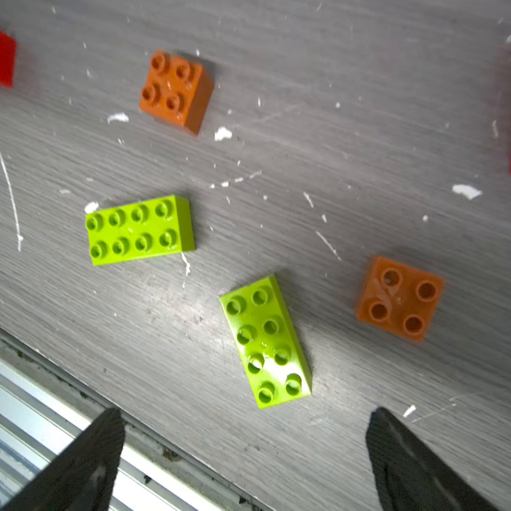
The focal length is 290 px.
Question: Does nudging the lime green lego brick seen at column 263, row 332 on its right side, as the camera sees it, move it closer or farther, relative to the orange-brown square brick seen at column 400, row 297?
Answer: Farther

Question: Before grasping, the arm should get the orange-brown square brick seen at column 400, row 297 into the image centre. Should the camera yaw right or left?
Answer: Right

